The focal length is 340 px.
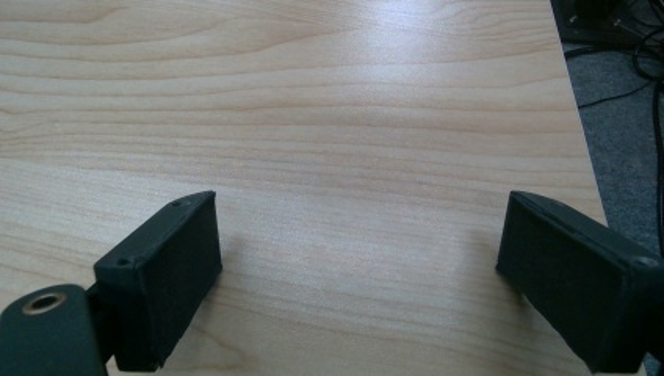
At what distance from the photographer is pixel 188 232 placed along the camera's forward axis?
3.05 inches

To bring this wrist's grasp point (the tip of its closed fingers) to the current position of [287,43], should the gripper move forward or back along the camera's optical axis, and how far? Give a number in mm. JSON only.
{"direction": "forward", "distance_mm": 41}

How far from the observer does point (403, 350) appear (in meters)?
0.10

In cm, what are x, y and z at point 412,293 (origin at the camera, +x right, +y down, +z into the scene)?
(2.5, 3.3, 10.4)

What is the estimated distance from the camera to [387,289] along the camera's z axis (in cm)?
10.5

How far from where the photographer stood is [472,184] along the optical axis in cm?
12.0

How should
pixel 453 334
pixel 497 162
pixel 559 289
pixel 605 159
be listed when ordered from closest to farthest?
pixel 559 289 < pixel 453 334 < pixel 497 162 < pixel 605 159

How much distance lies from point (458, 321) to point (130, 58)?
0.17 metres

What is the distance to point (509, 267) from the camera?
10.2cm

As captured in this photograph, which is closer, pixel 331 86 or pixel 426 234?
pixel 426 234

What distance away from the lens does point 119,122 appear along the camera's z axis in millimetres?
137

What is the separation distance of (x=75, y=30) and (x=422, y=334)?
0.20 metres

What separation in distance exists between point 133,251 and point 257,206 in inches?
2.23

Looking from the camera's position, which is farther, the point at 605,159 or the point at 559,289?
the point at 605,159

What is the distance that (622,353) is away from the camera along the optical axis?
61 millimetres

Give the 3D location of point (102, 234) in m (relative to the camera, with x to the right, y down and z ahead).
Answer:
(-0.078, 0.016, 0.115)

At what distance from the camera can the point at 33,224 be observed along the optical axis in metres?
0.12

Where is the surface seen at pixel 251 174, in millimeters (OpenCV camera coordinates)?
(-29, -5, 125)

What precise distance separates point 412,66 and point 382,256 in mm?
85

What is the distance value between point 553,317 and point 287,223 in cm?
7.8

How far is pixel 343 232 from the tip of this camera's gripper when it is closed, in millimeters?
10

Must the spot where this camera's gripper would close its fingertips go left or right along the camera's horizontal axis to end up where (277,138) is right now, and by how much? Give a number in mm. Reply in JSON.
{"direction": "left", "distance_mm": 29}

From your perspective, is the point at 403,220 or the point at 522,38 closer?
the point at 403,220

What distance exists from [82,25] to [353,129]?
145mm

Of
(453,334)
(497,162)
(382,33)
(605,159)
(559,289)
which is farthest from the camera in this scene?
(605,159)

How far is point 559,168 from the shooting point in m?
0.12

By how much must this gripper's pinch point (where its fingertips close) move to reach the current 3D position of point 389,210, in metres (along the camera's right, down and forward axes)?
(0.011, 0.001, 0.004)
